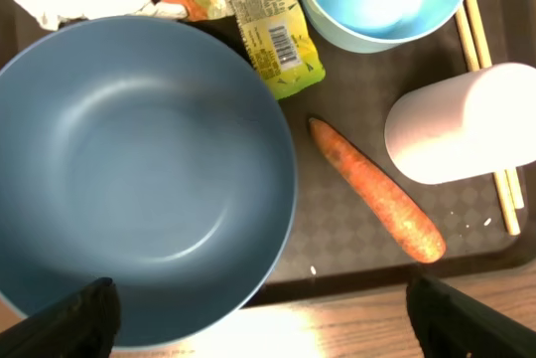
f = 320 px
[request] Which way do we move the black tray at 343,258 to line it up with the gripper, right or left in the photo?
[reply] Left
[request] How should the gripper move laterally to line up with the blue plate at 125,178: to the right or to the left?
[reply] Left
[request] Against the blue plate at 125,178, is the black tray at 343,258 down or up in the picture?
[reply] Down
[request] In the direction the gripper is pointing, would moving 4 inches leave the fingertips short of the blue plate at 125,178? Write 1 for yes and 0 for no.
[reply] 1
